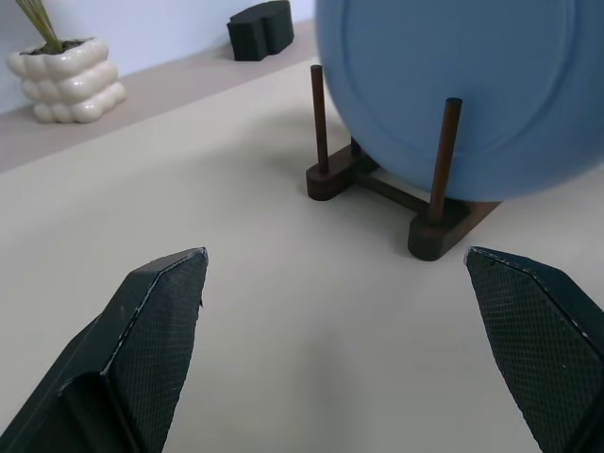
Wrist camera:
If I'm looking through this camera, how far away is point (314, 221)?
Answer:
0.259 m
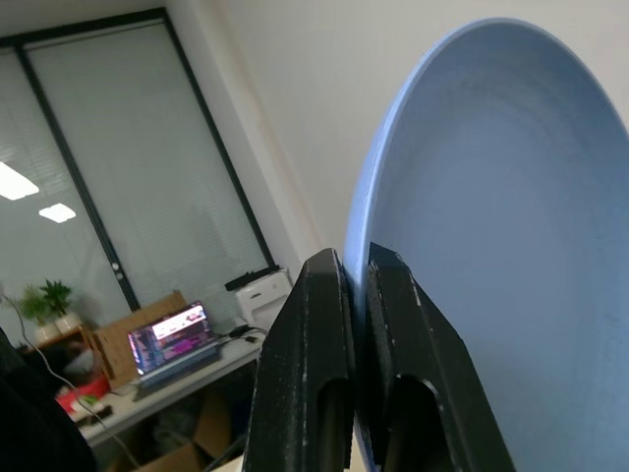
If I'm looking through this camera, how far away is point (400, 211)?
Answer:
0.118 m
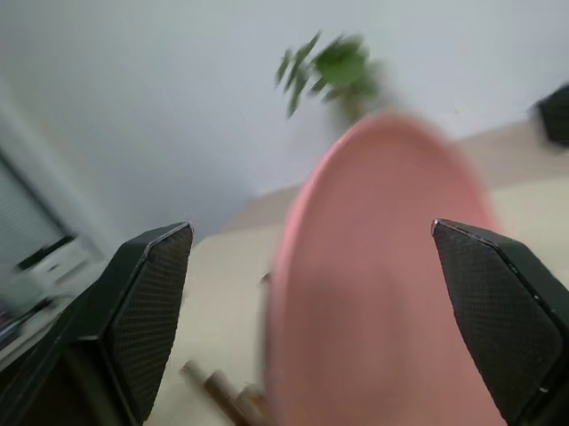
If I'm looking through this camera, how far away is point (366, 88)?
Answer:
0.585 m
